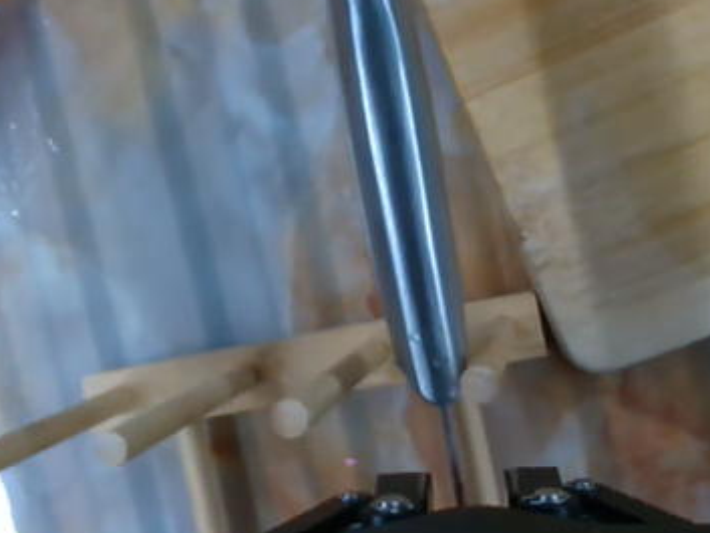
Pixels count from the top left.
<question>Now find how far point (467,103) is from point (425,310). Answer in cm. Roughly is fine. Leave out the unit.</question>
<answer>10</answer>
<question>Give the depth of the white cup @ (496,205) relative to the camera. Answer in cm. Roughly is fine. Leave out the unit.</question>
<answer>not visible</answer>
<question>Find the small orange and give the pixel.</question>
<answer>no small orange in this image</answer>
